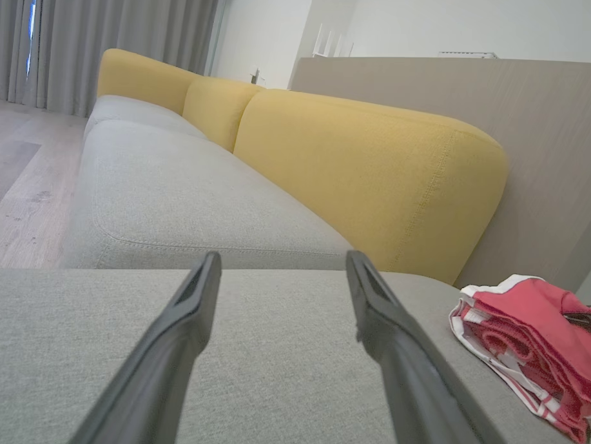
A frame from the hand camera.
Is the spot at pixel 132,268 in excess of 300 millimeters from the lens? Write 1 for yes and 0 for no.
1

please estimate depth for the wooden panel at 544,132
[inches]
about 31.1 inches

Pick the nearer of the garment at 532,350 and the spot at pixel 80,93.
the garment at 532,350

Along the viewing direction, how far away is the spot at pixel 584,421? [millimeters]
about 272 millimeters

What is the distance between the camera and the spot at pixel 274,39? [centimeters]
about 203.0 centimeters

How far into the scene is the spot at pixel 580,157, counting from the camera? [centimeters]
about 72.4 centimeters

